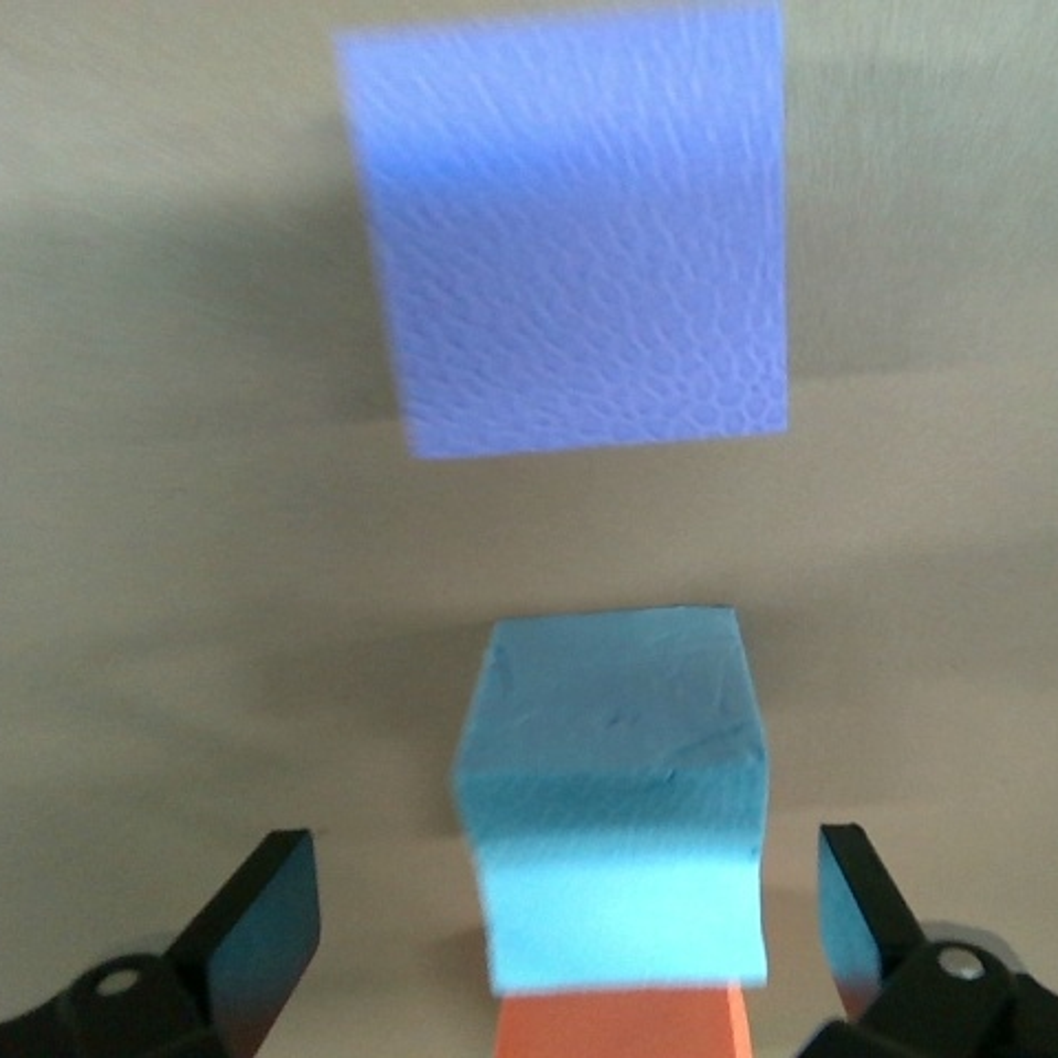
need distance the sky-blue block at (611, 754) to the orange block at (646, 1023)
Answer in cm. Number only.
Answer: 9.5
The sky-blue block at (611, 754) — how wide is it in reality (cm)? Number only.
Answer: 5.8
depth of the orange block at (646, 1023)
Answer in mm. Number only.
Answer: 215
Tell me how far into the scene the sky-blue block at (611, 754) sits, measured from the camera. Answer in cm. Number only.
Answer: 16.7
